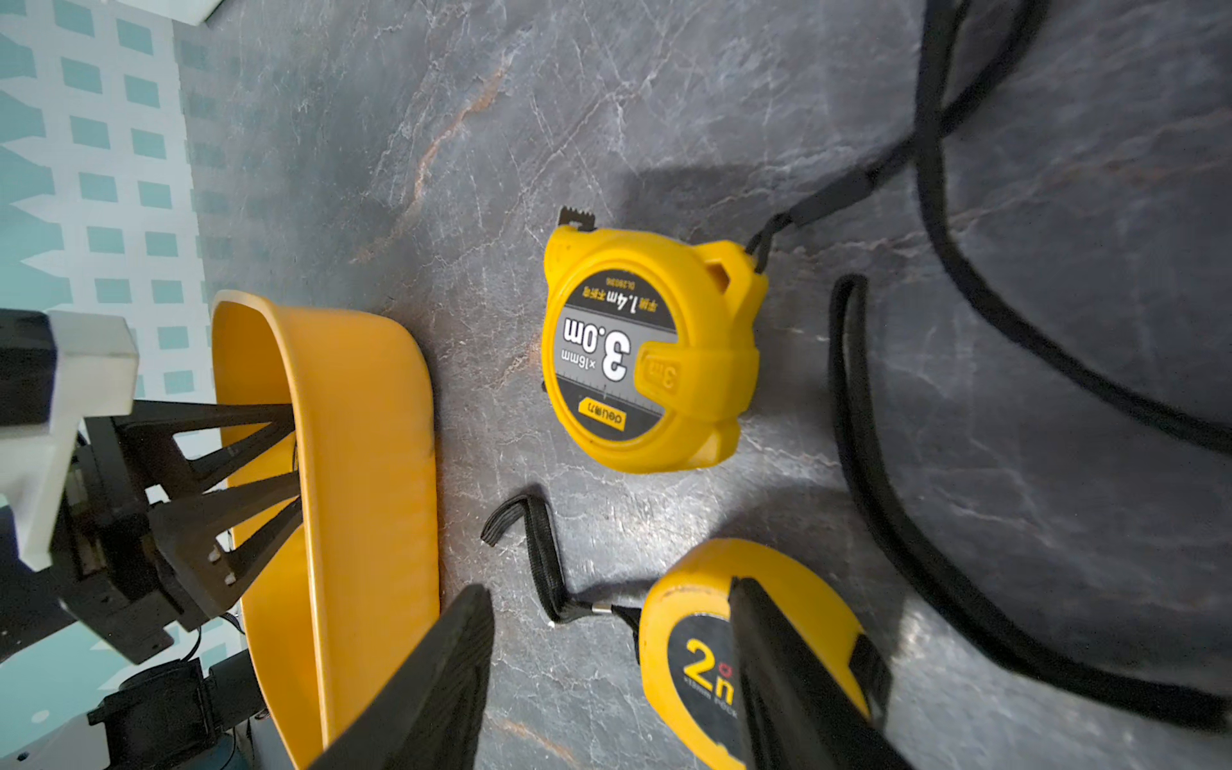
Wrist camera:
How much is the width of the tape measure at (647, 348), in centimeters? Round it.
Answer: ~6 centimeters.
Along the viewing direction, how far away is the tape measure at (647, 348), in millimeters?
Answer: ~102 millimeters.
